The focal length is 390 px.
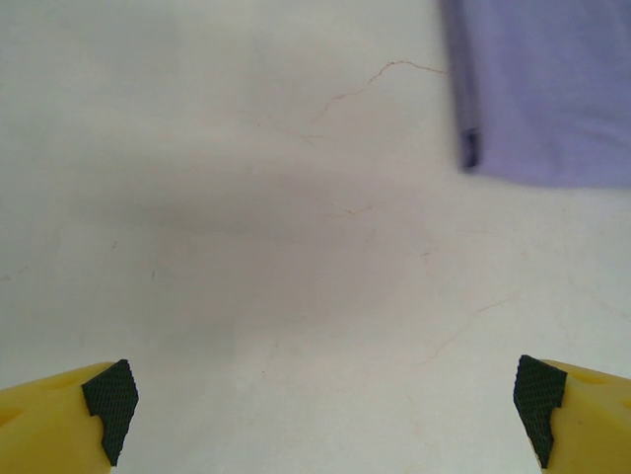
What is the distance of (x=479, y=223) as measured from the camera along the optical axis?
0.777 ft

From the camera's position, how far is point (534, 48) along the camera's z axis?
0.278 metres

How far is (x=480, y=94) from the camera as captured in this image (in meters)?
0.254

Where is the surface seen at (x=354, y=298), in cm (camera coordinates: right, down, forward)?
(2.0, 3.3, 20.3)

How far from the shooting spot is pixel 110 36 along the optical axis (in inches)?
8.09

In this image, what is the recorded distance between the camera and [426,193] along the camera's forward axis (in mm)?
231

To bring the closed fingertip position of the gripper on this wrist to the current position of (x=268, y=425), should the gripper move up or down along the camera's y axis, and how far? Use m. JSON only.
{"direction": "down", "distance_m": 0.051}

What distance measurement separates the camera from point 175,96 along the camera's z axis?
206 millimetres

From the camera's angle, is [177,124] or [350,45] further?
[350,45]

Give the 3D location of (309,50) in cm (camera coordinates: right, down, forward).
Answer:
(-0.4, -11.4, 23.7)

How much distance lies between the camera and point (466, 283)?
0.735 feet

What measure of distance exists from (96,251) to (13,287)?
0.035 m

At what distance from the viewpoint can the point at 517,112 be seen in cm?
25.8

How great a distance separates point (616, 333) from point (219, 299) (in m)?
0.248

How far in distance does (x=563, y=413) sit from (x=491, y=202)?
7.35 inches

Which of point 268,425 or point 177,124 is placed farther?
point 177,124

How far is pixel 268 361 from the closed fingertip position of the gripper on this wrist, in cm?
9.6

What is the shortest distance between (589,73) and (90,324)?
371 mm

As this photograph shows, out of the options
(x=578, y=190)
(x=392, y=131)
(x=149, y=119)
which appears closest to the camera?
(x=149, y=119)

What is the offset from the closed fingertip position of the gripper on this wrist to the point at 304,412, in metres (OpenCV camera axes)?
(-0.007, 0.048, 0.088)

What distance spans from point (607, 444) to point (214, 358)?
14.9 cm

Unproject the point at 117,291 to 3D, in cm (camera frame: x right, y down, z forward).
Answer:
(-8.9, 2.5, 17.4)

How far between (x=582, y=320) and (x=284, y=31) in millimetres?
258

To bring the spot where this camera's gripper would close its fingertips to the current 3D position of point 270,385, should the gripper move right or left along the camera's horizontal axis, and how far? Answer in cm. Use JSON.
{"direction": "left", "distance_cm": 2.3}

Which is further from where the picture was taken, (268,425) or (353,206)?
(353,206)

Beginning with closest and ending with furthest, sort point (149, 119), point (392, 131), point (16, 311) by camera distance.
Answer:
point (16, 311) → point (149, 119) → point (392, 131)

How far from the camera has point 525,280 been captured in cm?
23.6
